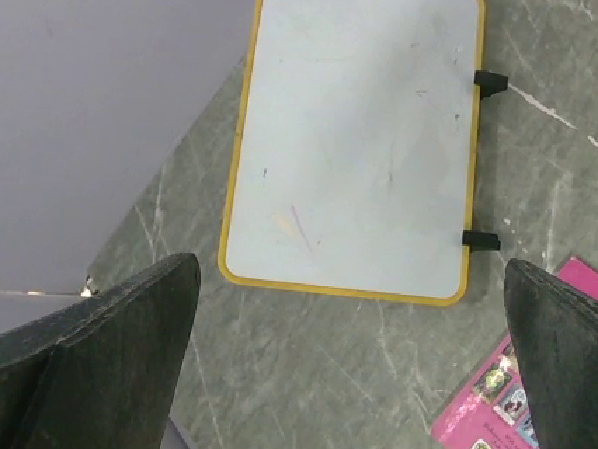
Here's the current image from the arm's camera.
### Is the point at column 462, row 202 in excess of 800 millimetres from the lens? Return a boolean.
false

### What's the distance to the point at column 337, row 414 from the camera position?
540 millimetres

### Are the camera and the point at column 207, row 272 separated by more than 1000 millimetres? Return a boolean.
false

### Report the depth value at the point at column 550, row 139.
468 millimetres

### How far does the point at column 549, row 331 lie from the point of view of this shot?
109 millimetres

### What's the z-distance of the point at column 375, row 407 from the camera?
521 millimetres

### depth of the point at column 483, row 430
460 millimetres

